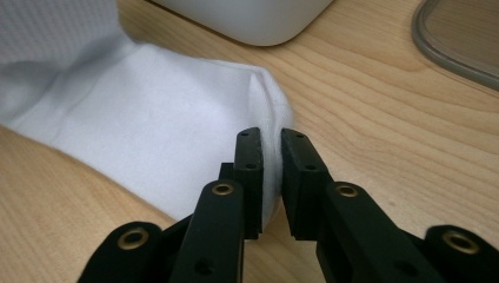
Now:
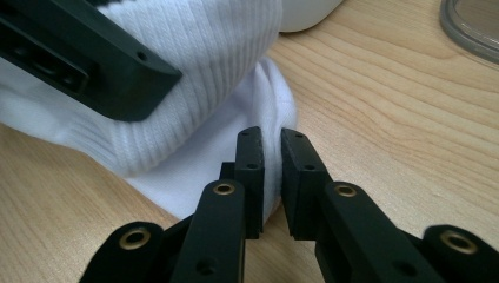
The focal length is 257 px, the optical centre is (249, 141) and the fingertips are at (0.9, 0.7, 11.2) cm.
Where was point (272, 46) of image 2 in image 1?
[251, 60]
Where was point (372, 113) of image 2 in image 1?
[340, 126]
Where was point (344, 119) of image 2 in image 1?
[313, 131]
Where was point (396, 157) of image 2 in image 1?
[358, 168]
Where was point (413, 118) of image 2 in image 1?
[378, 130]
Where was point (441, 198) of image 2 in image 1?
[397, 207]
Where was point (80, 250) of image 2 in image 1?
[67, 255]
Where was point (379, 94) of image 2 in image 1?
[348, 107]
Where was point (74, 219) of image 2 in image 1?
[63, 227]
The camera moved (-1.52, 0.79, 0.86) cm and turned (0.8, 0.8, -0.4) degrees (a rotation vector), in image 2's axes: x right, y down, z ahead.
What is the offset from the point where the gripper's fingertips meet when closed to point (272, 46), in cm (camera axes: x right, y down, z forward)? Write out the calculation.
Same point in image 1: (251, 60)
Lens distortion: small
Corrected for the turn = (251, 60) rotated by (-0.8, -0.8, 0.4) degrees = (248, 64)
Shift in x = 248 - 272 = -24 px
Pixels from centre = 248 - 249 = -1 px
Depth = (focal length * move right - pixels from centre * move ahead) / shift = (257 * (-1.52) - (-1) * 0.86) / (-24) = (-390.64 - (-0.86)) / (-24) = -389.78 / (-24) = 16.2 cm
Right of the camera = (x - centre x) * depth / focal length = (272 - 249) * 16.2 / 257 = 1.4 cm
Down from the camera = (y - centre y) * depth / focal length = (46 - 141) * 16.2 / 257 = -6.0 cm
Offset = (right, down, depth) - fingertips = (1.4, -6.0, 16.2) - (0.9, 0.7, 11.2) = (0.5, -6.7, 5.0) cm
If I closed now, would that point be between the fingertips? no
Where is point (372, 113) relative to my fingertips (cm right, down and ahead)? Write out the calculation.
Same point in image 1: (340, 126)
Lens distortion: small
Corrected for the turn = (340, 126) rotated by (-0.8, -0.8, 0.4) degrees = (336, 130)
Shift in x = 336 - 372 = -36 px
Pixels from centre = 336 - 249 = 87 px
Depth = (focal length * move right - pixels from centre * move ahead) / shift = (257 * (-1.52) - 87 * 0.86) / (-36) = (-390.64 - 74.82) / (-36) = -465.46 / (-36) = 12.9 cm
Right of the camera = (x - centre x) * depth / focal length = (372 - 249) * 12.9 / 257 = 6.2 cm
Down from the camera = (y - centre y) * depth / focal length = (113 - 141) * 12.9 / 257 = -1.4 cm
Offset = (right, down, depth) - fingertips = (6.2, -1.4, 12.9) - (0.9, 0.7, 11.2) = (5.3, -2.1, 1.7) cm
If I closed now, would that point be between the fingertips? no
